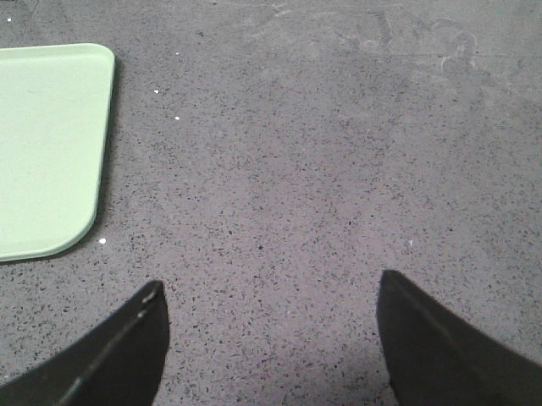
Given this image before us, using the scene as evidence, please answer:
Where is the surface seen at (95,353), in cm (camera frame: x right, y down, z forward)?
(-3.2, 2.9, 7.7)

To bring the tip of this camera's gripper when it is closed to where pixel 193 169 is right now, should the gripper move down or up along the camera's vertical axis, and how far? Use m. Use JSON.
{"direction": "up", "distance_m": 0.053}

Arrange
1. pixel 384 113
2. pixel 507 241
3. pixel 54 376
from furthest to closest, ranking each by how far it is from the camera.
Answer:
pixel 384 113
pixel 507 241
pixel 54 376

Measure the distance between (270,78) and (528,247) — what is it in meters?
0.29

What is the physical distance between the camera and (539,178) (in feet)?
1.18

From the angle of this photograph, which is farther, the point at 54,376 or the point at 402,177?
the point at 402,177

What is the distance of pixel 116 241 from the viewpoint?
0.32 metres

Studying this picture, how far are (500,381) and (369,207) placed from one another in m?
0.28

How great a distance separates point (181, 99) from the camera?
0.42 metres

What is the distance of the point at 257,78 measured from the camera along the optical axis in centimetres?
44.9

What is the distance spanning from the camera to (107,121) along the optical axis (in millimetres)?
400

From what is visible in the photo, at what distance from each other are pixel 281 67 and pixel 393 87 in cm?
12.2

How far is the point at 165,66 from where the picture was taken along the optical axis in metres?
0.46

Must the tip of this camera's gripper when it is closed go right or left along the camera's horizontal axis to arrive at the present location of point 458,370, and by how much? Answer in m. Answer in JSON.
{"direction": "right", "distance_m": 0.029}

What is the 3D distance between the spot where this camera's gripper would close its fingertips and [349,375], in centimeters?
16.7

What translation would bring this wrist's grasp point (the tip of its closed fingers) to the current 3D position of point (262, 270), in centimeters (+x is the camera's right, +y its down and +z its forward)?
(-0.8, 2.4, 18.4)

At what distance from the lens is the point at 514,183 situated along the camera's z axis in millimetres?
358

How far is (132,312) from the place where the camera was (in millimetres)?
93

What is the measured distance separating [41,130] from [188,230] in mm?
182

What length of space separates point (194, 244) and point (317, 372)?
0.12 m

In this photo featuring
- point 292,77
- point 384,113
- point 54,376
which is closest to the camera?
point 54,376

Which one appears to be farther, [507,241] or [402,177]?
[402,177]

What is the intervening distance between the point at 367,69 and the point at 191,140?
0.21 m

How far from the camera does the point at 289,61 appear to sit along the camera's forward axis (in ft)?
1.54

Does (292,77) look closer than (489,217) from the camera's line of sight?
No

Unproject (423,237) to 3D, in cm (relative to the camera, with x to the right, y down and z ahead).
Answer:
(11.8, 3.4, 32.1)

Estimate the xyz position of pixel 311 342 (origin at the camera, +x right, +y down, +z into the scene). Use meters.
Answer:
(0.027, 0.096, 0.268)
